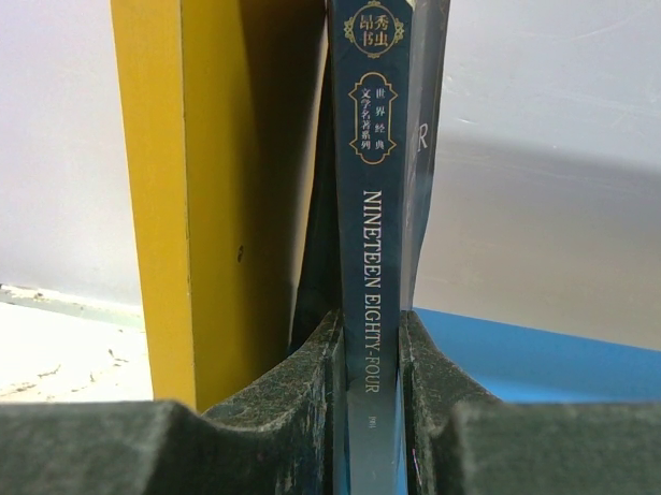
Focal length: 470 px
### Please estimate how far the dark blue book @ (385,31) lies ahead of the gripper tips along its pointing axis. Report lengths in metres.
0.007 metres

